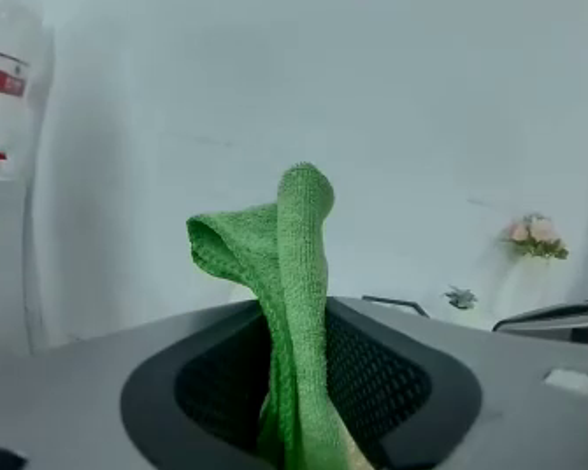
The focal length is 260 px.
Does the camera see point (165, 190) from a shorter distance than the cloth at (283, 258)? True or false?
False.
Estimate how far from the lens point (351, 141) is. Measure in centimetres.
60.1 cm.
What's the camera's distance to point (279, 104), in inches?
22.8 in.
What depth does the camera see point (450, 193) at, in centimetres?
63.7 cm.
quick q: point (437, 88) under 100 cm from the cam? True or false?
True.
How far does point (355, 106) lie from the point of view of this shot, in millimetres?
581 mm.
